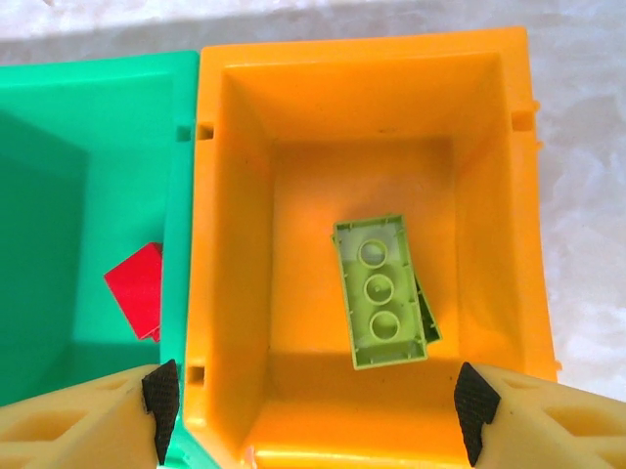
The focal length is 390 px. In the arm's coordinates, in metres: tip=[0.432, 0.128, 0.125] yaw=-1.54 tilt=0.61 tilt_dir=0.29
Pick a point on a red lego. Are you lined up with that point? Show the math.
Red lego: at (138, 287)
Spot straight below the gripper: (344, 344)
Error right in the picture ≈ -0.101 m
Error up in the picture ≈ 0.025 m
Picture right, in the arm's axes = (cos(yaw), sin(yaw)) = (cos(-1.54), sin(-1.54)) = (0.031, -1.000)
Picture up, in the arm's axes = (-sin(yaw), cos(yaw)) = (1.000, 0.031)
Move = error right · picture right + error up · picture up = -0.101 · (0.031, -1.000) + 0.025 · (1.000, 0.031) = (0.022, 0.102) m
New position = tip + move = (0.432, 0.128) + (0.022, 0.102) = (0.454, 0.230) m
Length of the move = √(0.022² + 0.102²) = 0.104 m
Lined up (within 0.02 m)? 0.104 ≥ 0.02, so no
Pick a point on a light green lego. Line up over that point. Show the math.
Light green lego: at (380, 294)
Spot straight below the gripper: (344, 344)
Error right in the picture ≈ 0.017 m
Error up in the picture ≈ 0.021 m
Picture right, in the arm's axes = (cos(yaw), sin(yaw)) = (cos(-1.54), sin(-1.54)) = (0.031, -1.000)
Picture up, in the arm's axes = (-sin(yaw), cos(yaw)) = (1.000, 0.031)
Move = error right · picture right + error up · picture up = 0.017 · (0.031, -1.000) + 0.021 · (1.000, 0.031) = (0.022, -0.016) m
New position = tip + move = (0.432, 0.128) + (0.022, -0.016) = (0.454, 0.112) m
Length of the move = √(0.022² + (-0.016)²) = 0.027 m
Lined up before the move (within 0.02 m)? 0.027 ≥ 0.02, so no
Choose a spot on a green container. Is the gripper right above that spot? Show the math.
Green container: at (99, 128)
Spot straight below the gripper: (344, 344)
Error right in the picture ≈ -0.130 m
Error up in the picture ≈ 0.111 m
Picture right, in the arm's axes = (cos(yaw), sin(yaw)) = (cos(-1.54), sin(-1.54)) = (0.031, -1.000)
Picture up, in the arm's axes = (-sin(yaw), cos(yaw)) = (1.000, 0.031)
Move = error right · picture right + error up · picture up = -0.130 · (0.031, -1.000) + 0.111 · (1.000, 0.031) = (0.107, 0.133) m
New position = tip + move = (0.432, 0.128) + (0.107, 0.133) = (0.539, 0.261) m
Length of the move = √(0.107² + 0.133²) = 0.171 m
Lined up (within 0.02 m)? 0.171 ≥ 0.02, so no
